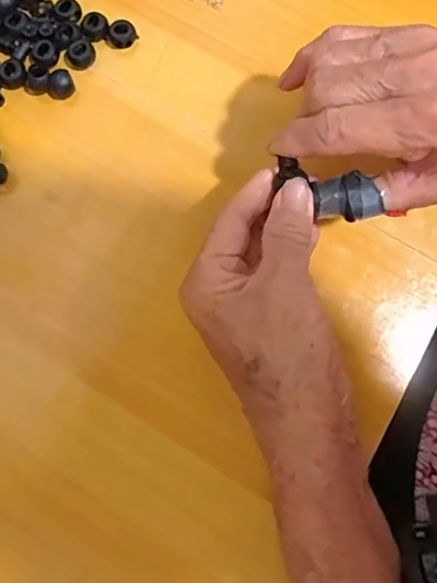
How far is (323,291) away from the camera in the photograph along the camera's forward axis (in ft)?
1.070

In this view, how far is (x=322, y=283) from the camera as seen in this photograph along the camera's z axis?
0.327m

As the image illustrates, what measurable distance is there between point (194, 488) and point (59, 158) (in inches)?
8.14

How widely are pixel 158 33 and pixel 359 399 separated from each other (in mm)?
256

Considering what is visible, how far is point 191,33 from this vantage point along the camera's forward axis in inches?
12.94

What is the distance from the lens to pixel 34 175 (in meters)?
0.326

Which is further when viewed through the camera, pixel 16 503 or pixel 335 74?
pixel 16 503

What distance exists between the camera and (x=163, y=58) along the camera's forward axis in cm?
32.8

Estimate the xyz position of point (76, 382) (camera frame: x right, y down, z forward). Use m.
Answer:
(-0.081, 0.050, 0.318)

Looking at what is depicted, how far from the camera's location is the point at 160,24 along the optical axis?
329mm

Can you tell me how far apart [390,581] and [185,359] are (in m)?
0.137

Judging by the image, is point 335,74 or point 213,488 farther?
point 213,488

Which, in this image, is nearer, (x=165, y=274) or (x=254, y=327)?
(x=254, y=327)

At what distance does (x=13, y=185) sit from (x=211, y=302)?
0.161m

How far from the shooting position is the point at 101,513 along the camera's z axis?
311 millimetres

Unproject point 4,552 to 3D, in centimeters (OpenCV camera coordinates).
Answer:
(-11.3, 13.4, 30.9)

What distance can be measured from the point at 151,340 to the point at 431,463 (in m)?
0.172

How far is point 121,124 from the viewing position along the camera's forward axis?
32.7cm

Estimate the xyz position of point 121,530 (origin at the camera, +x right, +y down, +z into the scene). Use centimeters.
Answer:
(-5.2, 12.2, 31.0)

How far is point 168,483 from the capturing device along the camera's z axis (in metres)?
0.312

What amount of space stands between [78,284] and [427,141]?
0.207m
